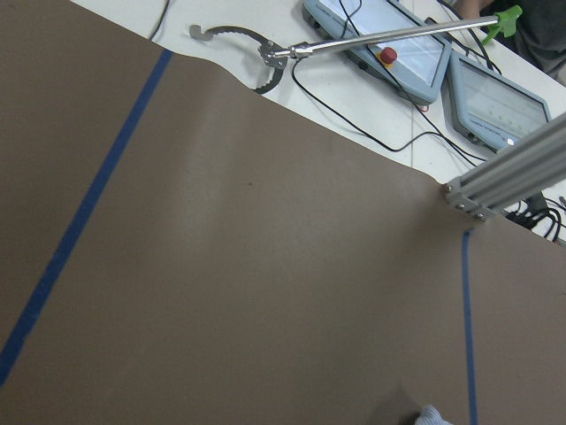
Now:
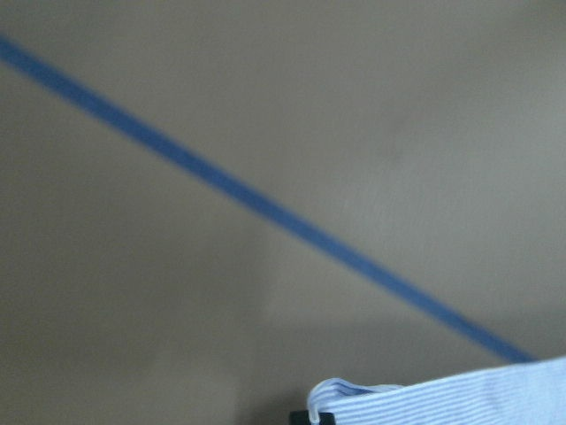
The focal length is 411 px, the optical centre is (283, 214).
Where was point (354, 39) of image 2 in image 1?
[281, 249]
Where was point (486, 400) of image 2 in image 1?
out of view
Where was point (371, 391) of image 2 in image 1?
out of view
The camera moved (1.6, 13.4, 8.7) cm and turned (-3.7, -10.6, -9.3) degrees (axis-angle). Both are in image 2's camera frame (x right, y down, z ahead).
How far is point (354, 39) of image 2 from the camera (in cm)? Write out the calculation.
Match in image 1: (281, 249)
Lens distortion: small
Without the rotation = (281, 249) rotated by (3.7, 10.6, 9.3) degrees = (354, 228)
Parallax in y = 228 - 39 = 189 px
Pixels from centre = 228 - 214 = 14 px
Depth = (focal length * move down - pixels from centre * move ahead) / parallax = (411 * 13.4 - 14 * 8.7) / 189 = (5507.4 - 121.8) / 189 = 5385.6 / 189 = 28.5 cm
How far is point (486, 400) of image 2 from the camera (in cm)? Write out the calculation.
Match in image 1: out of view, so can't triangulate
Depth by eye: about 22.4 cm
